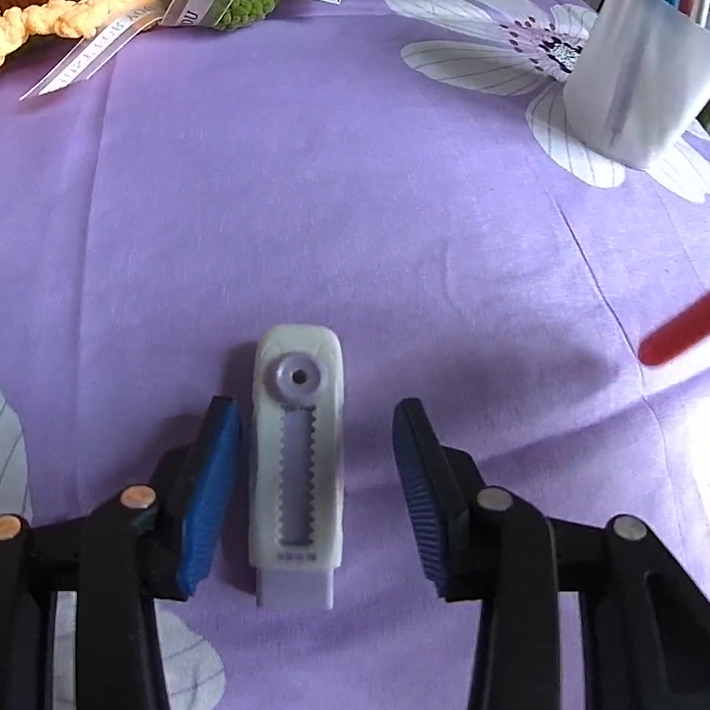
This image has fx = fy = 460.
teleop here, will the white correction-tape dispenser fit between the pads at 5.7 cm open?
Yes.
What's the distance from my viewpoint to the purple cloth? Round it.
15 cm.
